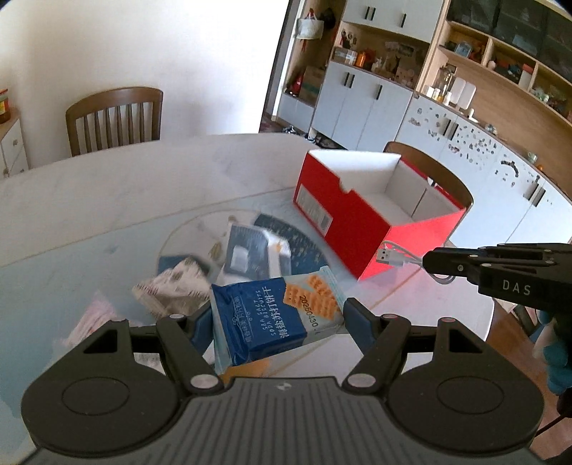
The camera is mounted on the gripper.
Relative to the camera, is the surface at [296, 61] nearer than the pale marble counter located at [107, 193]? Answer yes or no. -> No
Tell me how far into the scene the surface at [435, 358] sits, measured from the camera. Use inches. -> 2.5 inches
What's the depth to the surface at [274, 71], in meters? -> 2.776 meters
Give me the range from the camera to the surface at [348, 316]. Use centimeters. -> 13.0 centimeters
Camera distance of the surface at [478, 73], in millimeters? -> 1415 millimeters
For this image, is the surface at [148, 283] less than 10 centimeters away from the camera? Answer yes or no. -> No
